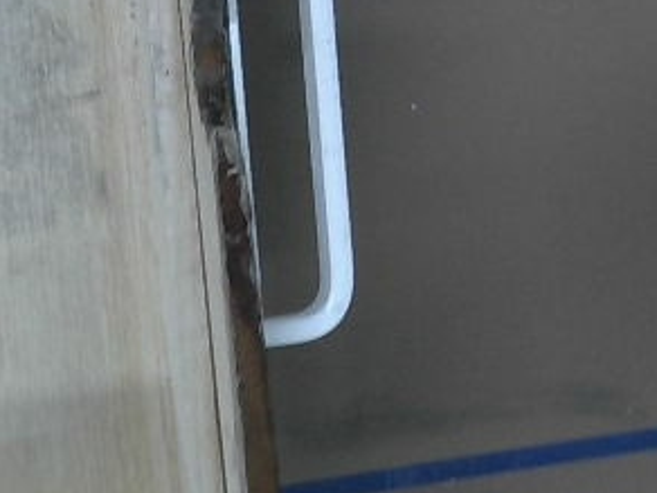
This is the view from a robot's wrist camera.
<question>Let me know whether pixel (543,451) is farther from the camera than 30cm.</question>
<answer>yes</answer>
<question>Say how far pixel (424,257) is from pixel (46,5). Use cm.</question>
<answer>about 20.2cm</answer>
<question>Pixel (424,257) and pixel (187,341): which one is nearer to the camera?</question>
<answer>pixel (187,341)</answer>
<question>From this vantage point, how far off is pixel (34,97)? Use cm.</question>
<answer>about 32.4cm</answer>
